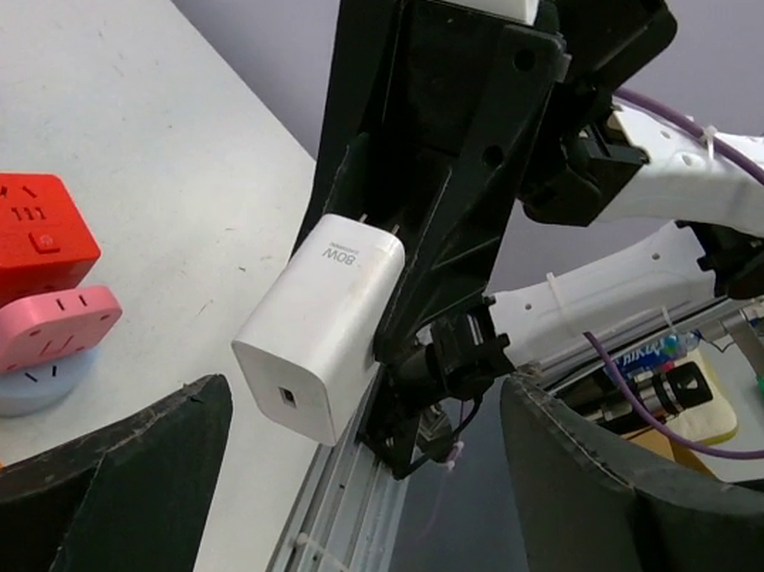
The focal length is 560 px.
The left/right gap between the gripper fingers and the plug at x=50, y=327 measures 17 centimeters to the left.
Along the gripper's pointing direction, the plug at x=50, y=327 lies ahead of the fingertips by 10 centimeters.
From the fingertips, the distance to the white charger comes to 2 centimeters.
